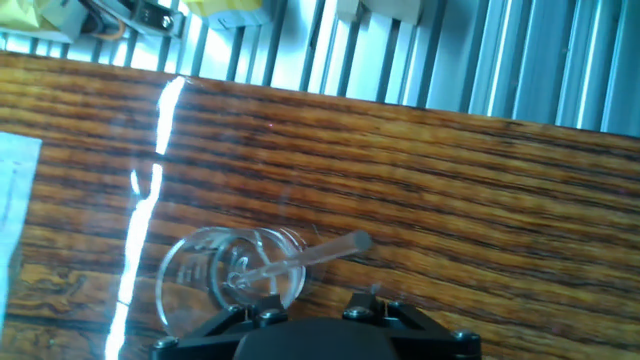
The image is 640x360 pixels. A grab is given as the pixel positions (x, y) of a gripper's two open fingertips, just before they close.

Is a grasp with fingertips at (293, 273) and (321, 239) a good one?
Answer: No

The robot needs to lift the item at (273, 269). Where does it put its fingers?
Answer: [[300, 235], [314, 278]]

